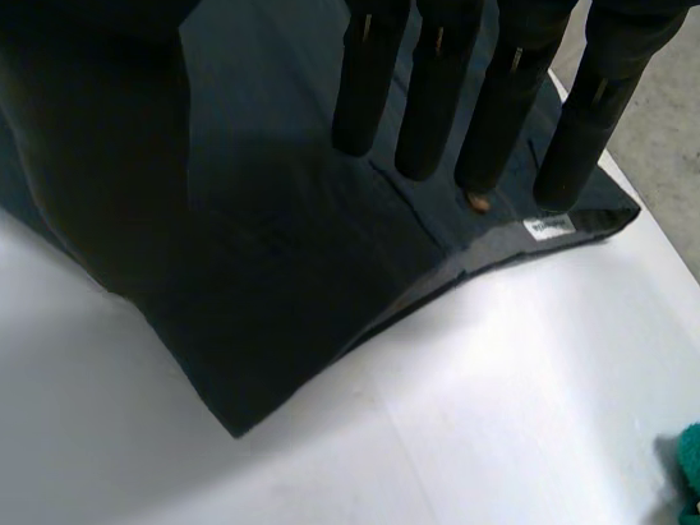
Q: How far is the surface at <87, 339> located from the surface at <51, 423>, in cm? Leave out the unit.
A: 2
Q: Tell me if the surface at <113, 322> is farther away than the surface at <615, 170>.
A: nope
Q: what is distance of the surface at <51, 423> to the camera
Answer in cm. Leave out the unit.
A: 11
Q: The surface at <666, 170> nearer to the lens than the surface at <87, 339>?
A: nope
